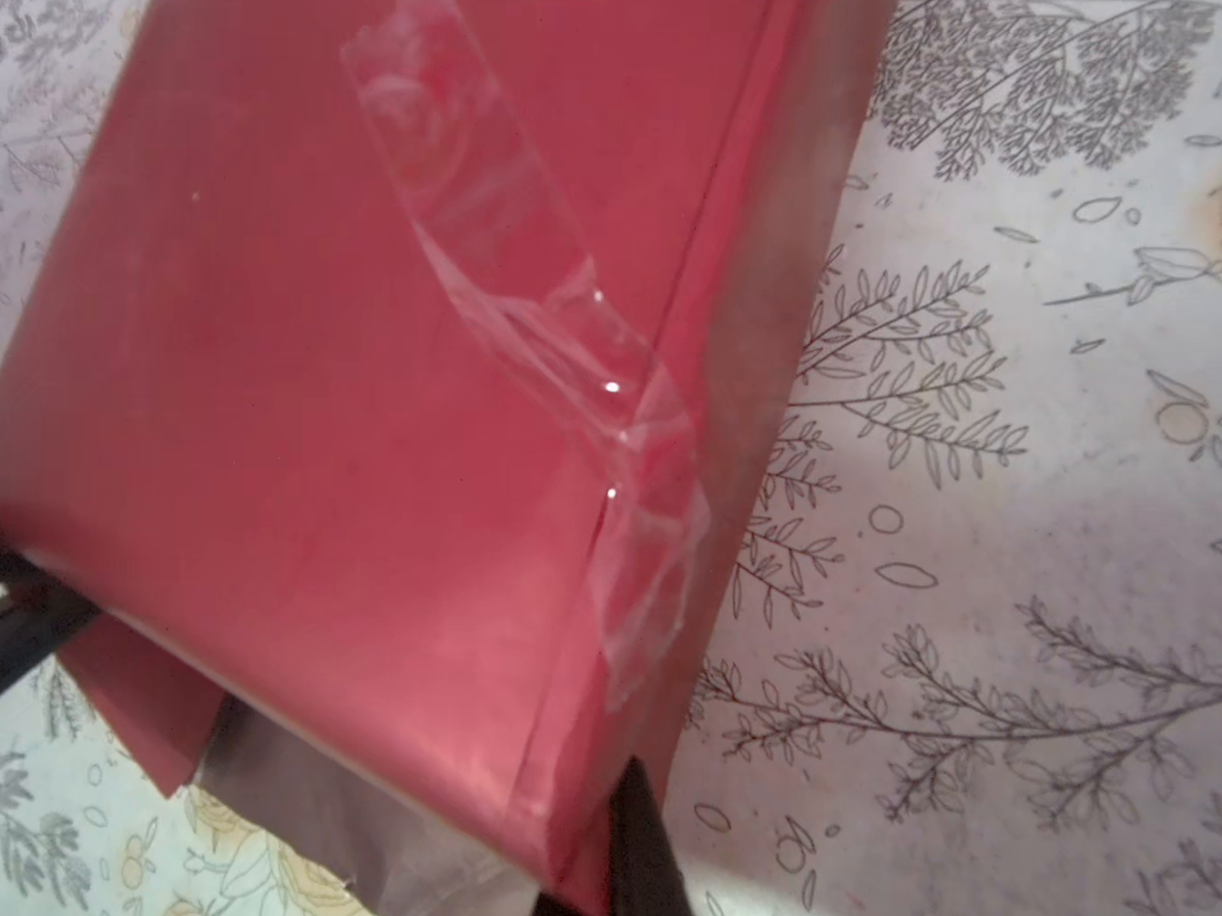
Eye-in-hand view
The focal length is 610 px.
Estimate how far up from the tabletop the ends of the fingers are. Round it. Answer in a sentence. To bring its tips level with the tabletop, the hand must descend 5 centimetres.
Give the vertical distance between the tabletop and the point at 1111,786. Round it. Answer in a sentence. Measured up from the tabletop, the point at 1111,786 is at 0 centimetres.
